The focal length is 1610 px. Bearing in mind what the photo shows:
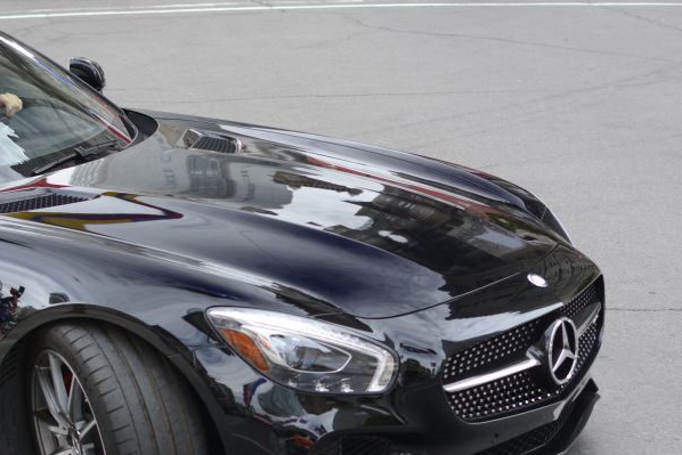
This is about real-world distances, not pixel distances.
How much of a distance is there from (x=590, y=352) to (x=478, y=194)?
819 millimetres

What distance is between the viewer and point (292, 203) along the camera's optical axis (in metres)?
4.99

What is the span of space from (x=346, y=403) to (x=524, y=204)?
1.68 metres

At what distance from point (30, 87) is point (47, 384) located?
1656 millimetres

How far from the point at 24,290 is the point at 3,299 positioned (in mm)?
79

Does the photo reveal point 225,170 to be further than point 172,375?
Yes

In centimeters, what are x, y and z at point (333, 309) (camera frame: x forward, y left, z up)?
(432, 2, -22)

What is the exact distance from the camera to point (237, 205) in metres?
4.91

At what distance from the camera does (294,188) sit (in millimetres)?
5184

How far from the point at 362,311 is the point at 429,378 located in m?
0.25

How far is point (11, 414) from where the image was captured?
15.1 ft

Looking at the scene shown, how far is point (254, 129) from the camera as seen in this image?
6.19 metres

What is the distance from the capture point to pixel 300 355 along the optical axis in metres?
4.21

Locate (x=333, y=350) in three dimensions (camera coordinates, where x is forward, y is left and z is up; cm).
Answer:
(423, 2, -32)

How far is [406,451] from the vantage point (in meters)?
4.32

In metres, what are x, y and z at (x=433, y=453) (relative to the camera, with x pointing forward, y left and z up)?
(4.35, -0.25, -0.61)

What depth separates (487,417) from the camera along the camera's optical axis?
4.44m

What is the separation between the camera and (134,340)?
14.2ft

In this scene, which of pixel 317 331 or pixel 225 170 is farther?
pixel 225 170

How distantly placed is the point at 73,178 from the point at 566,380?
1.70m
